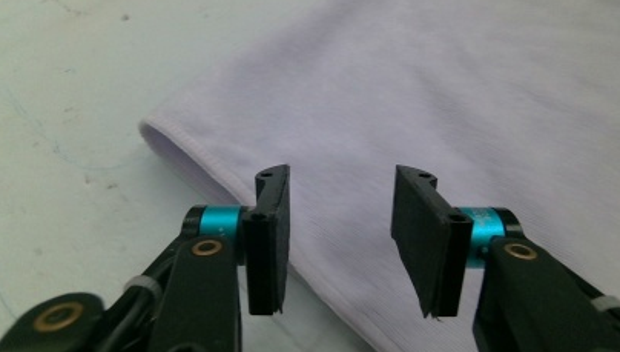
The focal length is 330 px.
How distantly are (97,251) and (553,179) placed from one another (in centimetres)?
22.6

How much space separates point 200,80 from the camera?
19.8 cm

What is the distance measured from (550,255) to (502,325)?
0.017 metres

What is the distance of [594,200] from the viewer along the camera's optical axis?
16.6cm

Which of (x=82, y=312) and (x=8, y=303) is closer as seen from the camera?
(x=82, y=312)

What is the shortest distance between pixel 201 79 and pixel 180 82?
1.6 cm

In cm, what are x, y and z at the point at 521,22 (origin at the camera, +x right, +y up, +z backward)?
(15.3, 11.1, -24.0)

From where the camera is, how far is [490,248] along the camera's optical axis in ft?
0.234

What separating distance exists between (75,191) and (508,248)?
18.5 centimetres

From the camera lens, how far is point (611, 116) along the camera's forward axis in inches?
7.68

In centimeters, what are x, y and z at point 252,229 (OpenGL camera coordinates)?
(-1.3, -1.2, -7.4)

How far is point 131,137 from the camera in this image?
0.598ft

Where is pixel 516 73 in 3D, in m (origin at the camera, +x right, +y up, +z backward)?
(0.133, 0.066, -0.213)

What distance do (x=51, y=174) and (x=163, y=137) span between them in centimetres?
5.9

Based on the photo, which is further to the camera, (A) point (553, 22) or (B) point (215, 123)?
(A) point (553, 22)

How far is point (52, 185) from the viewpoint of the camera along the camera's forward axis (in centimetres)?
16.7

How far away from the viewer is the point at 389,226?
0.517 ft

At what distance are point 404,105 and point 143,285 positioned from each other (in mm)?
171

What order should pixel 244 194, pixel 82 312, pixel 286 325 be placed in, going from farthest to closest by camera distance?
pixel 244 194, pixel 286 325, pixel 82 312

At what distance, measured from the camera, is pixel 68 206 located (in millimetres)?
161

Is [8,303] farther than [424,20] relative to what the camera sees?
No

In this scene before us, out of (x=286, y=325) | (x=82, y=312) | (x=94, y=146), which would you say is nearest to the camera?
(x=82, y=312)

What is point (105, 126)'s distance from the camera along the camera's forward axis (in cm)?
18.6
